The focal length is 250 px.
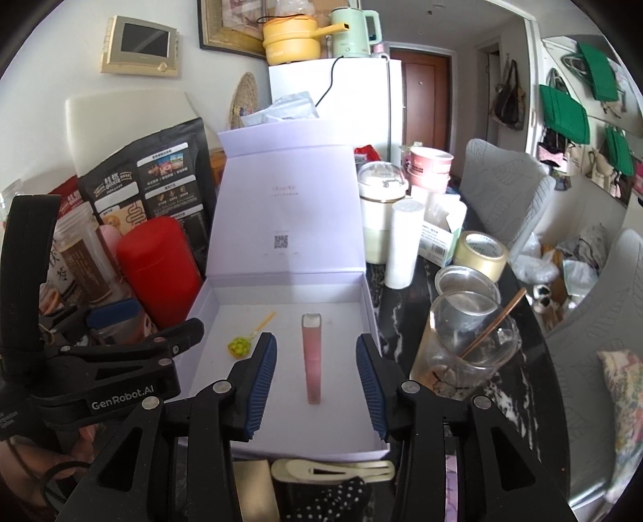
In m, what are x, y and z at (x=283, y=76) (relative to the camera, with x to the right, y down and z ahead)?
(-0.125, -0.758, 0.722)

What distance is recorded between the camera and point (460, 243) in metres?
0.379

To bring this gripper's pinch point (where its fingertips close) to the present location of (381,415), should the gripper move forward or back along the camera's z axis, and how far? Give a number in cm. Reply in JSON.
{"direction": "back", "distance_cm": 5.7}

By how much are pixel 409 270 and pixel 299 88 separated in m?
0.825

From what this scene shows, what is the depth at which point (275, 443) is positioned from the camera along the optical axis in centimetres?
20.4

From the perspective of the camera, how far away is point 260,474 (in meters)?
0.152

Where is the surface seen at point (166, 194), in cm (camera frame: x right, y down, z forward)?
(-23.0, -12.3, 31.6)

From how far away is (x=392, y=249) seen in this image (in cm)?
33.8

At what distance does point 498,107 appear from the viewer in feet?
4.057

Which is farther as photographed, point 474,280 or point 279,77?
point 279,77

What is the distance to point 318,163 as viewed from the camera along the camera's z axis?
367 millimetres

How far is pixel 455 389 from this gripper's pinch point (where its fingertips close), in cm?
14.1

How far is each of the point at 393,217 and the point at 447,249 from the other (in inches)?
5.61

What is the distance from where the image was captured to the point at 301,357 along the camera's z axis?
0.286m

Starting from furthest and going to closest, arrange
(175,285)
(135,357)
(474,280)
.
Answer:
(474,280), (175,285), (135,357)

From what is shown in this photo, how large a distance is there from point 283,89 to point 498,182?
0.820 m

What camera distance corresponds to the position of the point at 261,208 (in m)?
0.352

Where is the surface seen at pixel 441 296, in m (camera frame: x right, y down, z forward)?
(0.113, 0.020, 0.202)

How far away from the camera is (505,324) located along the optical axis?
177mm

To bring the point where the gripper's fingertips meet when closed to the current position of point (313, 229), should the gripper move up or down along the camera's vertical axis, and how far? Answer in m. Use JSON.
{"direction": "up", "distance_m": 0.097}

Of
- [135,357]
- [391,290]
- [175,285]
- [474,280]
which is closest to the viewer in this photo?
[135,357]

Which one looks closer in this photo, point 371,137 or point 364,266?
point 364,266

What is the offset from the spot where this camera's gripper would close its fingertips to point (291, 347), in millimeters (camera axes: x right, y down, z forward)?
(-31, 55, 168)

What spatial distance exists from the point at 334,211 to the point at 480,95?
308.3 cm

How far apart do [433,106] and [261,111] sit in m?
3.558

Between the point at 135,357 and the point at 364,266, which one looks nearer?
the point at 135,357

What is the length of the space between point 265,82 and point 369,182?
3.082 ft
